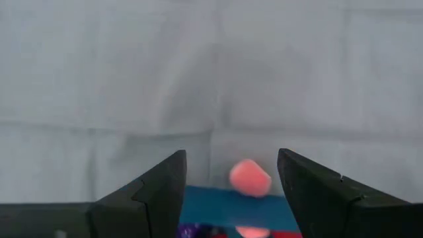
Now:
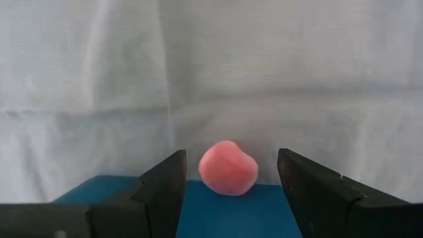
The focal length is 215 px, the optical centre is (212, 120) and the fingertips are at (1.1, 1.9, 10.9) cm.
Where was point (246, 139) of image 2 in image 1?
[261, 160]
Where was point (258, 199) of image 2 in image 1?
[267, 204]
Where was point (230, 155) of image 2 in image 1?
[252, 169]
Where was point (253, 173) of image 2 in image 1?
[266, 184]
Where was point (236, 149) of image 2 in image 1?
[255, 165]
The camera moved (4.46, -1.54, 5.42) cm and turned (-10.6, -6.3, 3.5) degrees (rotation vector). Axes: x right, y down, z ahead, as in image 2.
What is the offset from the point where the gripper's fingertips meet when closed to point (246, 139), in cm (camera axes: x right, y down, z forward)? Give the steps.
In image 1: (261, 160)
Lens distortion: small
Without the rotation = (261, 160) rotated by (10.6, 6.3, -3.5) degrees = (287, 117)
Disparity in x = 287 − 246 = 41 px
Pixels from centre = 287 − 212 = 75 px
Depth = (focal length × move right − pixels from centre × move ahead) ÷ disparity = (215 × 4.46 − 75 × 5.42) ÷ 41 = (958.9 − 406.5) ÷ 41 = 552.4 ÷ 41 = 13.5 cm
Right of the camera = (x − centre x) × depth ÷ focal length = (246 − 212) × 13.5 ÷ 215 = 2.1 cm
Down from the camera = (y − centre y) × depth ÷ focal length = (139 − 120) × 13.5 ÷ 215 = 1.2 cm
Offset = (right, down, depth) − fingertips = (2.1, 1.2, 13.5) − (1.1, 1.9, 10.9) = (1.0, -0.7, 2.6) cm
Would the fingertips close on that exact spot? no
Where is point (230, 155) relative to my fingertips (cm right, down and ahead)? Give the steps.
In image 1: (252, 169)
Lens distortion: small
Without the rotation = (252, 169) rotated by (10.6, 6.3, -3.5) degrees = (278, 126)
Disparity in x = 278 − 230 = 48 px
Pixels from centre = 278 − 212 = 66 px
Depth = (focal length × move right − pixels from centre × move ahead) ÷ disparity = (215 × 4.46 − 66 × 5.42) ÷ 48 = (958.9 − 357.72) ÷ 48 = 601.18 ÷ 48 = 12.5 cm
Right of the camera = (x − centre x) × depth ÷ focal length = (230 − 212) × 12.5 ÷ 215 = 1.0 cm
Down from the camera = (y − centre y) × depth ÷ focal length = (155 − 120) × 12.5 ÷ 215 = 2.0 cm
Offset = (right, down, depth) − fingertips = (1.0, 2.0, 12.5) − (1.1, 1.9, 10.9) = (-0.1, 0.1, 1.6) cm
Would the fingertips close on that exact spot? maybe
